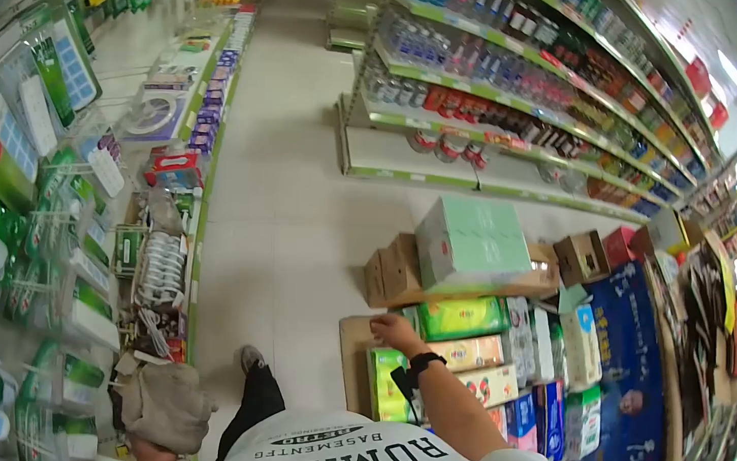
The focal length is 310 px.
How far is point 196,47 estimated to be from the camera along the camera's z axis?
1.264 meters

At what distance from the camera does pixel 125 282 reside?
1084 millimetres

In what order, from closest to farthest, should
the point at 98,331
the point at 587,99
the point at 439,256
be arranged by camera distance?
the point at 98,331 < the point at 439,256 < the point at 587,99

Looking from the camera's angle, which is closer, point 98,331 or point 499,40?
point 98,331

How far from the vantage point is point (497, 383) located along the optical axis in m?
1.208

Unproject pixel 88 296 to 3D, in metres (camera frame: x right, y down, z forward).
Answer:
(-0.672, 0.151, 0.513)

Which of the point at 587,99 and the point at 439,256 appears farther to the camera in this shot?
the point at 587,99

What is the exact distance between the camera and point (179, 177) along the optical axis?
1.280 meters

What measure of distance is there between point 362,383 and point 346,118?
4.968ft

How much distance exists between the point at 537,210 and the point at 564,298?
85.0 centimetres

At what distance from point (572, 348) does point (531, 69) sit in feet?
4.788

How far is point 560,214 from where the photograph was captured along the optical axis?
2.238 metres

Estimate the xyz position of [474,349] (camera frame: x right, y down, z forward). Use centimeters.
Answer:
(53.5, 57.8, 140.0)

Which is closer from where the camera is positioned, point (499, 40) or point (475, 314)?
point (499, 40)

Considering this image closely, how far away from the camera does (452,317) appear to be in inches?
52.30

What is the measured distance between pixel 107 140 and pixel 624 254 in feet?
8.111

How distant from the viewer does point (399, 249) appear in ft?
3.912

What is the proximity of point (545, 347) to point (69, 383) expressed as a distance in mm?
1972

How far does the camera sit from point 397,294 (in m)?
1.187

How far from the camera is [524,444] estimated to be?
1192mm

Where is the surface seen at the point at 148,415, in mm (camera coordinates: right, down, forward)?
(-300, 257, 295)

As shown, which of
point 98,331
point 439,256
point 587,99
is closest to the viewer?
point 98,331

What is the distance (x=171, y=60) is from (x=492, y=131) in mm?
1736
